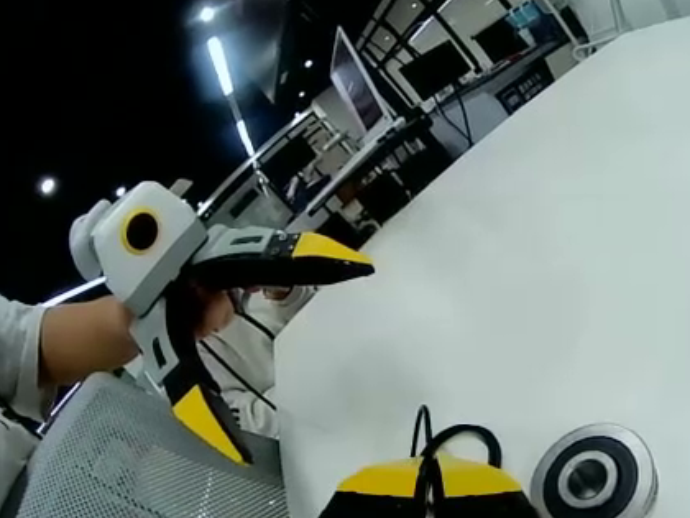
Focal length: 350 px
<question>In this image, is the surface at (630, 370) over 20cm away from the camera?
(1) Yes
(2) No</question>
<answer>2</answer>
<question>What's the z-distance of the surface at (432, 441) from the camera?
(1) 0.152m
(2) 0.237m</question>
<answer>1</answer>
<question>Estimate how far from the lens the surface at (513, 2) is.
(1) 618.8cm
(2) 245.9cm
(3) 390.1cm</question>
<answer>2</answer>
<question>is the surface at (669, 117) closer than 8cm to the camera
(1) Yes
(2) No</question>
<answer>2</answer>
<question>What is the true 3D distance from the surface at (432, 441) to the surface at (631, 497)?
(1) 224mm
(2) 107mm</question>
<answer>2</answer>
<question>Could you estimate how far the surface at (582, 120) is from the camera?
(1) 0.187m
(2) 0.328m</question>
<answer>2</answer>
